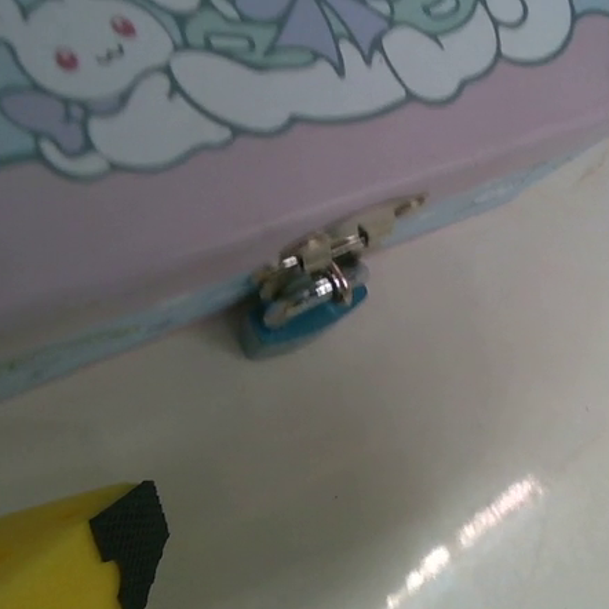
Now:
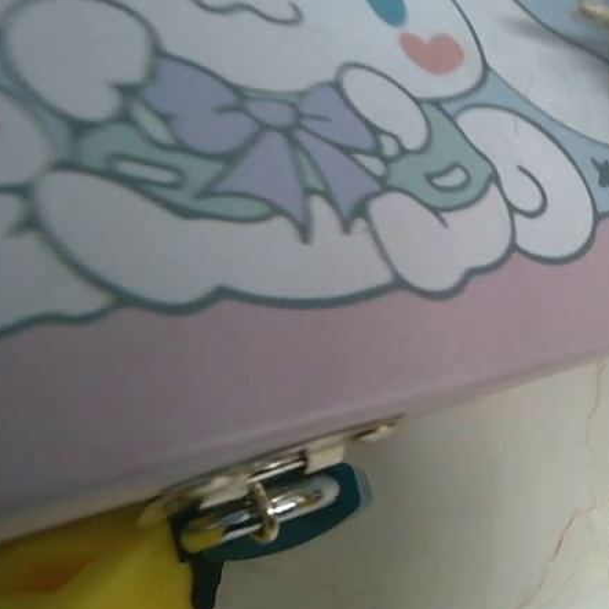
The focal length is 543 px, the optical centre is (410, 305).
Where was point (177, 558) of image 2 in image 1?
on the gripper
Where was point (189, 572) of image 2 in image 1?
on the gripper
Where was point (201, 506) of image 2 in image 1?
on the gripper
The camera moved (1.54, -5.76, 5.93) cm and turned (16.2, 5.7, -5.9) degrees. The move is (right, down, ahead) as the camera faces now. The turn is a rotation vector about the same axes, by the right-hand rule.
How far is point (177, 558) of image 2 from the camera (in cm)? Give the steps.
Match in image 1: it moves with the camera, so can't triangulate
Depth ≈ 7.8 cm
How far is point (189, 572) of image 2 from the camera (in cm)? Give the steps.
Match in image 1: it moves with the camera, so can't triangulate
Depth ≈ 8.1 cm
